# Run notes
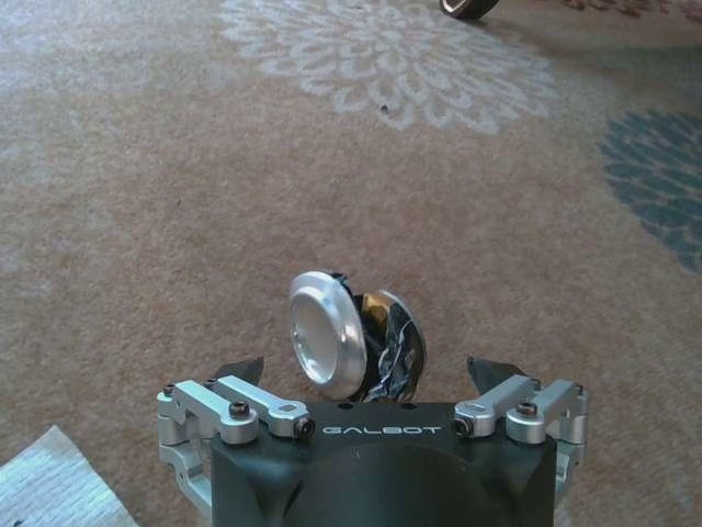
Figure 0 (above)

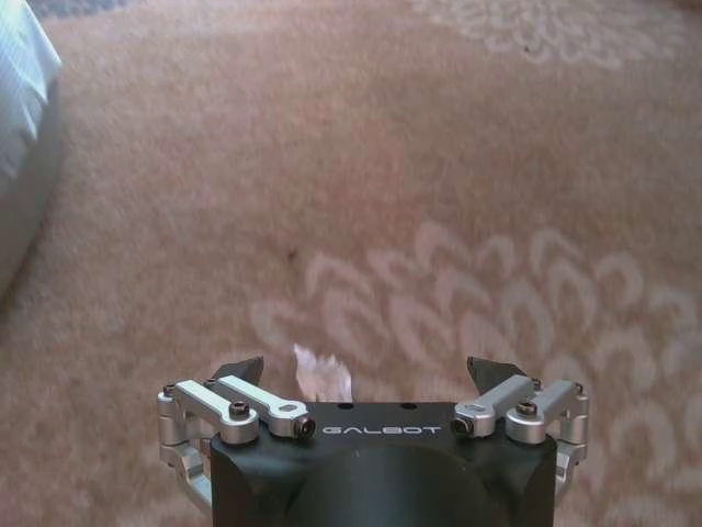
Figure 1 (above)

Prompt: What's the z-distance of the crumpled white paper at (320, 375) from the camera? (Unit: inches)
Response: 10.5

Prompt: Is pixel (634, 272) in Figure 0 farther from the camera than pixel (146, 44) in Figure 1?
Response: no

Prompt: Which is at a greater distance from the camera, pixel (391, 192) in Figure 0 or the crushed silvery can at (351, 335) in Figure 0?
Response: pixel (391, 192) in Figure 0

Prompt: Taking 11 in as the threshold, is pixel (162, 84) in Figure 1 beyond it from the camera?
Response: yes

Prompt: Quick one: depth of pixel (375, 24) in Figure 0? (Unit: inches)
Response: 23.1

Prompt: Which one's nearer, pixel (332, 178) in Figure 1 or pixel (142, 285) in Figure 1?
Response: pixel (142, 285) in Figure 1

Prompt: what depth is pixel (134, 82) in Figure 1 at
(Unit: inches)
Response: 18.5

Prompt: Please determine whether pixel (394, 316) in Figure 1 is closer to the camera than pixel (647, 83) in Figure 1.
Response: yes

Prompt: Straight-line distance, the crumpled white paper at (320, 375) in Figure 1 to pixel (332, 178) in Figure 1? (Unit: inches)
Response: 7.5

